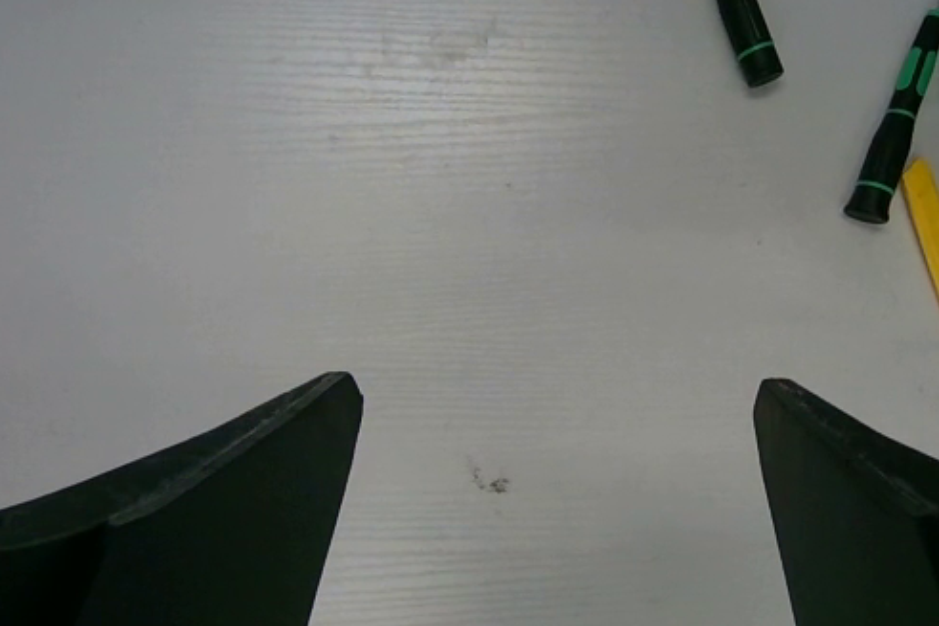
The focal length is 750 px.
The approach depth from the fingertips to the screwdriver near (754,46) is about 20.1 centimetres.
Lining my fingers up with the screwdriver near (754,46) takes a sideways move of 7.6 centimetres to the right.
